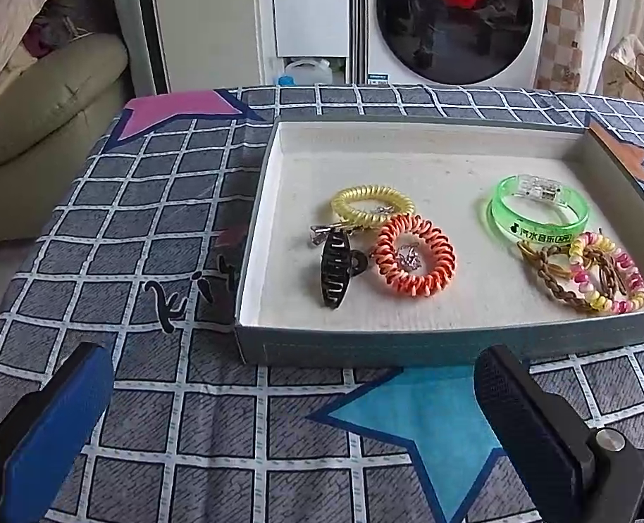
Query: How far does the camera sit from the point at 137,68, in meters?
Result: 1.006
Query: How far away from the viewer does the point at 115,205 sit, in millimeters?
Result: 321
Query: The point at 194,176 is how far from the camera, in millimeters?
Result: 344
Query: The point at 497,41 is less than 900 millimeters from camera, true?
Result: Nope.
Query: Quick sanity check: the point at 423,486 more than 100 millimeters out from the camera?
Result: Yep.
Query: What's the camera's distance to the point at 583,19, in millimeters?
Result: 1110
